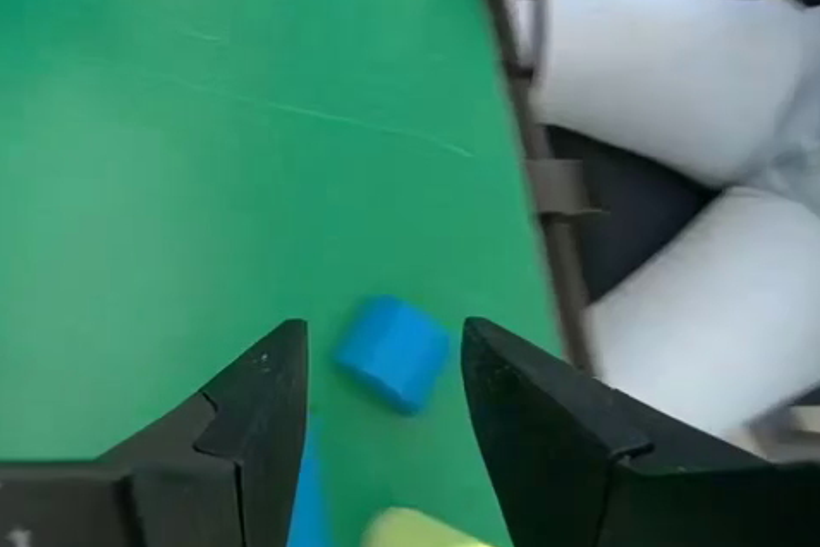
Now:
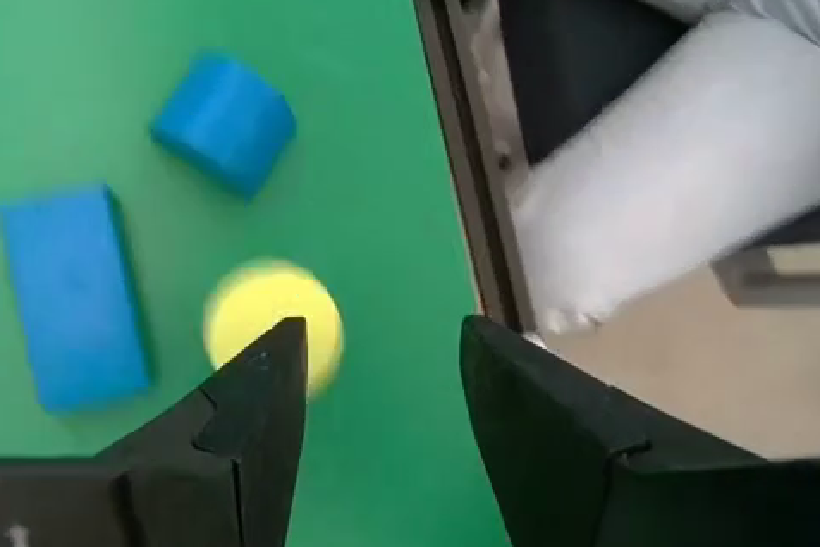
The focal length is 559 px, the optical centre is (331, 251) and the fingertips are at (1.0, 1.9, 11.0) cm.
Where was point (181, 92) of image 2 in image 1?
[361, 328]
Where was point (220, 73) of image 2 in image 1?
[393, 311]
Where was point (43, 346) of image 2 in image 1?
out of view
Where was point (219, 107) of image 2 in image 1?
[391, 338]
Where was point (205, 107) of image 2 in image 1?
[381, 338]
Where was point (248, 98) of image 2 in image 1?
[413, 331]
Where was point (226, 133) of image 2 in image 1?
[396, 359]
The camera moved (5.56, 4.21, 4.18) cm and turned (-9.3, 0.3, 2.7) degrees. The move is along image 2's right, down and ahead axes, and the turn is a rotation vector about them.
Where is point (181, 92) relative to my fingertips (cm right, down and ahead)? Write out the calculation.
In image 1: (361, 328)
Lens distortion: small
With the camera's turn undone = (361, 328) rotated by (9.3, -0.3, -2.7) degrees = (359, 235)
Disparity in x = 359 - 181 = 178 px
Pixels from centre = 359 - 331 = 28 px
Depth = (focal length * move right - pixels from centre * move ahead) / disparity = (559 * 5.56 - 28 * 4.18) / 178 = (3108.04 - 117.04) / 178 = 2991 / 178 = 16.8 cm
Right of the camera = (x - centre x) * depth / focal length = (181 - 331) * 16.8 / 559 = -4.5 cm
Down from the camera = (y - centre y) * depth / focal length = (92 - 251) * 16.8 / 559 = -4.8 cm
Offset = (right, down, depth) - fingertips = (-4.5, -4.8, 16.8) - (1.0, 1.9, 11.0) = (-5.5, -6.7, 5.8) cm
Between the fingers? no
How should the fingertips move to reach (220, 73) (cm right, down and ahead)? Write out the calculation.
In image 1: (393, 311)
Lens distortion: small
With the camera's turn undone = (393, 311) rotated by (9.3, -0.3, -2.7) degrees = (390, 217)
Disparity in x = 390 - 220 = 170 px
Pixels from centre = 390 - 331 = 59 px
Depth = (focal length * move right - pixels from centre * move ahead) / disparity = (559 * 5.56 - 59 * 4.18) / 170 = (3108.04 - 246.62) / 170 = 2861.42 / 170 = 16.8 cm
Right of the camera = (x - centre x) * depth / focal length = (220 - 331) * 16.8 / 559 = -3.3 cm
Down from the camera = (y - centre y) * depth / focal length = (73 - 251) * 16.8 / 559 = -5.3 cm
Offset = (right, down, depth) - fingertips = (-3.3, -5.3, 16.8) - (1.0, 1.9, 11.0) = (-4.3, -7.2, 5.8) cm
Between the fingers? no
